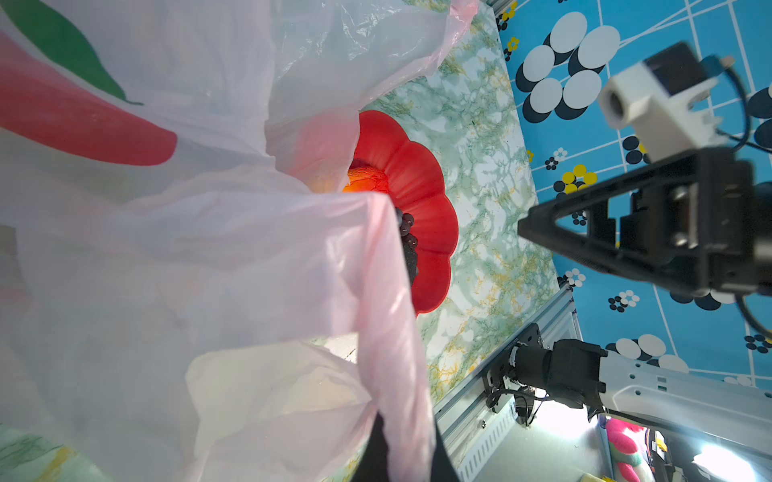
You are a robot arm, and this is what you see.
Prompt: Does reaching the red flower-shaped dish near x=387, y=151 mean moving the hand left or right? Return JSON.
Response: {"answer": "left"}

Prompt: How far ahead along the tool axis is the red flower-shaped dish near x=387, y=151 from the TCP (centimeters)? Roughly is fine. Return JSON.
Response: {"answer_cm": 31}

